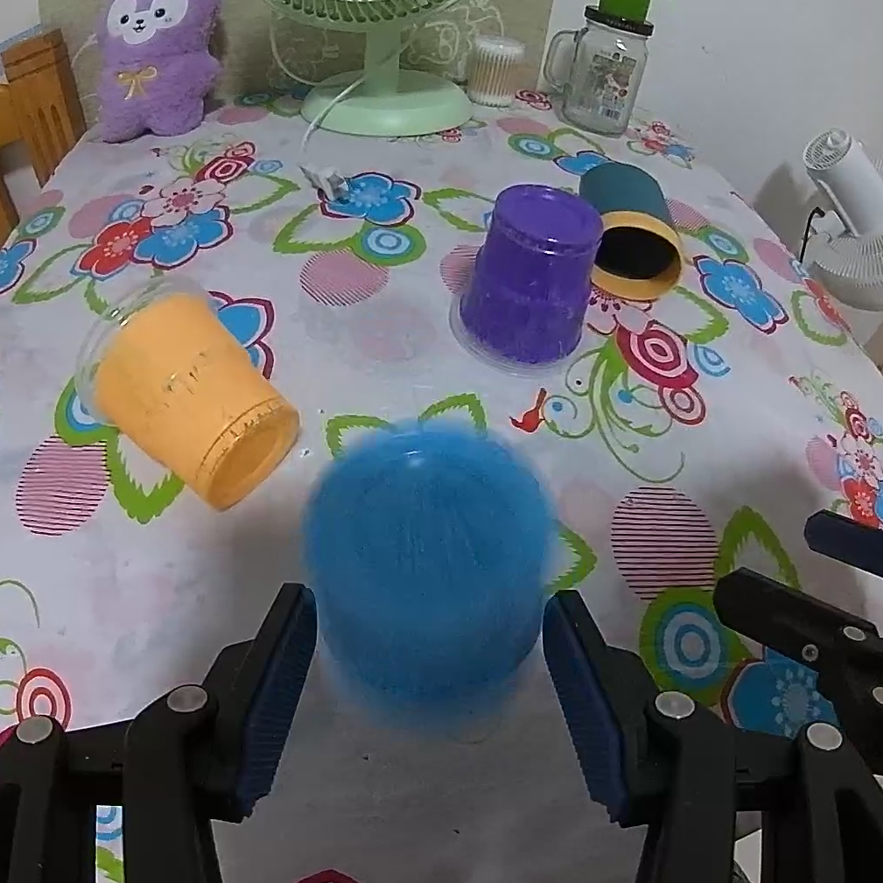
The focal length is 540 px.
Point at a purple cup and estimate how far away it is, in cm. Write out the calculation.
Position in the image: (528, 294)
Endpoints: (477, 256), (588, 293)
Size in pixels = √((588 − 477)² + (293 − 256)²) = 117 px
Real size ≈ 5.7 cm
Depth = focal length × real size ÷ size in pixels = 540 × 5.7 ÷ 117 = 26.3 cm
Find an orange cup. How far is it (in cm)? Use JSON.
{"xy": [163, 369], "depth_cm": 18.6}
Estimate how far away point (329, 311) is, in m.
0.294
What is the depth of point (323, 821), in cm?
15.8
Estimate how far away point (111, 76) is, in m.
0.369
